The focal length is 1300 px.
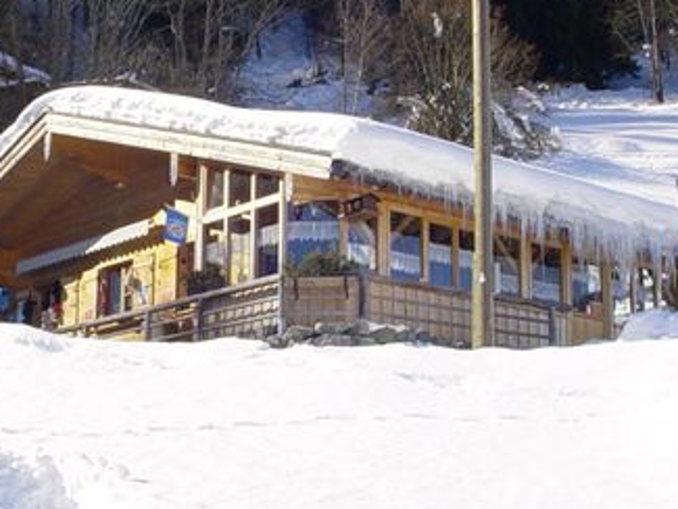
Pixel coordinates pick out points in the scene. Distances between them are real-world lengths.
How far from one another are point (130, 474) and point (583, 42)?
4804 cm

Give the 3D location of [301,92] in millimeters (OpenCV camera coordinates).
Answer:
(-1350, -5793, 46731)

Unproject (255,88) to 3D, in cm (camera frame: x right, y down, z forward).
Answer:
(-290, -576, 4523)

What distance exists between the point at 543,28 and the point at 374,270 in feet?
130

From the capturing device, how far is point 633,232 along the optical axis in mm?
16462

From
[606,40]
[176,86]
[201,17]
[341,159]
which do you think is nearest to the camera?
[341,159]

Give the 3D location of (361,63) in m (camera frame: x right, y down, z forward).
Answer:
(0.76, -6.35, 43.47)

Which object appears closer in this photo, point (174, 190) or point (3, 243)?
point (174, 190)

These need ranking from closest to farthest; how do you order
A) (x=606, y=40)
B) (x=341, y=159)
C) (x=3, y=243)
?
(x=341, y=159) < (x=3, y=243) < (x=606, y=40)

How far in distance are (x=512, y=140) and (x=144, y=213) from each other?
19.1 metres

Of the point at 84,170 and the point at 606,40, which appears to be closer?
the point at 84,170

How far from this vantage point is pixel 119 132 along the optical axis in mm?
16563

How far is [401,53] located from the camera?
41.4 metres

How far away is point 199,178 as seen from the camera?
17.2m

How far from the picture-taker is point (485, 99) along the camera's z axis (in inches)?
530

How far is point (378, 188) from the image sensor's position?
47.8 feet

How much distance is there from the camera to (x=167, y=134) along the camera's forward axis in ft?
53.0

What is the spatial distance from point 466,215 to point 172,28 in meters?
26.8

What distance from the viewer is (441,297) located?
53.8 ft

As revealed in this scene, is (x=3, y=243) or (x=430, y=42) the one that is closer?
(x=3, y=243)

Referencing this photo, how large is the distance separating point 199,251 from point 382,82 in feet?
92.2

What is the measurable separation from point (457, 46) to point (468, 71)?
1325 millimetres

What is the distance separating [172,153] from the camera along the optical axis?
16.4 meters
